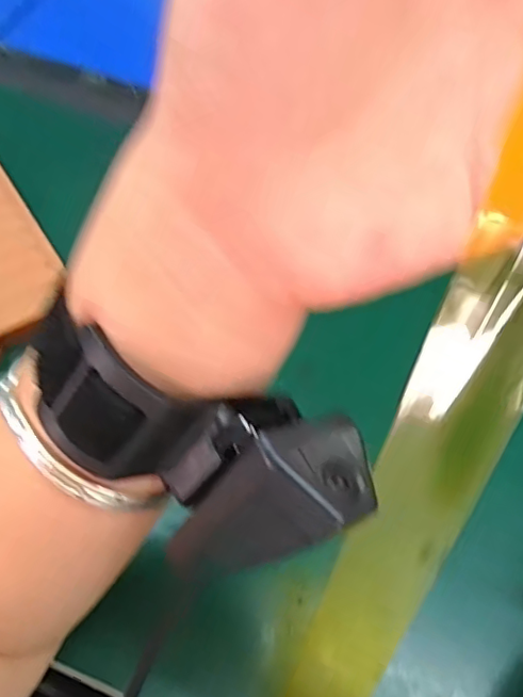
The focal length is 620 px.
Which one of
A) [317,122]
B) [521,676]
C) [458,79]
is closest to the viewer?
[317,122]

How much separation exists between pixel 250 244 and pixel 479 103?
63mm

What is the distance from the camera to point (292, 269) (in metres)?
0.138

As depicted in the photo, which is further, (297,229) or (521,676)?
(521,676)

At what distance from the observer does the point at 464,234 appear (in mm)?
154

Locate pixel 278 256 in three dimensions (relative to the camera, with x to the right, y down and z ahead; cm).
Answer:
(0.3, -1.9, 13.5)

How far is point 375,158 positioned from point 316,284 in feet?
0.091

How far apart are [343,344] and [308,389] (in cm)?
1.8

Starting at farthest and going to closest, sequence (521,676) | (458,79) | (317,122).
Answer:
1. (521,676)
2. (458,79)
3. (317,122)

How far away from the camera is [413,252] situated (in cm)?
14.6

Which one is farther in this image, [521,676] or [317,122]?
[521,676]

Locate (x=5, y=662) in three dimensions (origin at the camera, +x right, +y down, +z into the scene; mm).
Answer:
(-97, 119, 214)

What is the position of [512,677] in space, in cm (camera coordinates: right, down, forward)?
(11.7, 15.4, 27.6)

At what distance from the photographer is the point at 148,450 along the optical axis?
6.49 inches

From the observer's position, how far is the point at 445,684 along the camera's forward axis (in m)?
0.272

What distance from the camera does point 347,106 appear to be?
128 millimetres

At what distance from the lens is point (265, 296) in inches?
5.61

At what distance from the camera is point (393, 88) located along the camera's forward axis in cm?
13.7

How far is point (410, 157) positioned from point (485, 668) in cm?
24.6

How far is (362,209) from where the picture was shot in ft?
0.443

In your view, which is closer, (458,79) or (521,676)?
(458,79)
